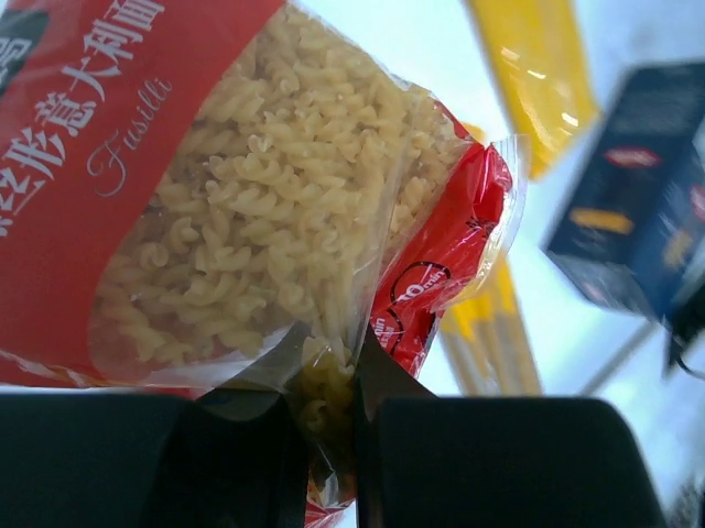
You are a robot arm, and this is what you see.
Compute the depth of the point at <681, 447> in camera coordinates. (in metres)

Approximately 0.760 m.

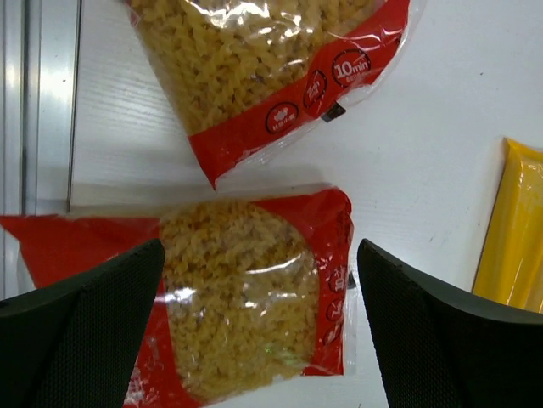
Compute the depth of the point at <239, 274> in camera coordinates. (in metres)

Approximately 0.211 m.

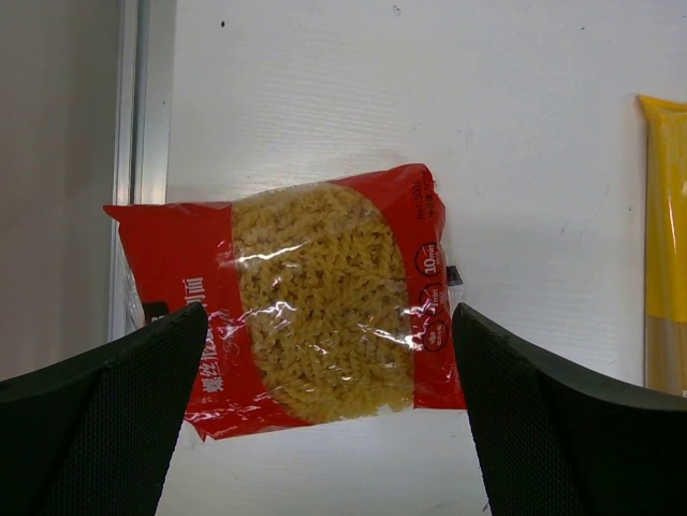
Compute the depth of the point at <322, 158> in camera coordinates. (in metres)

Approximately 0.298 m.

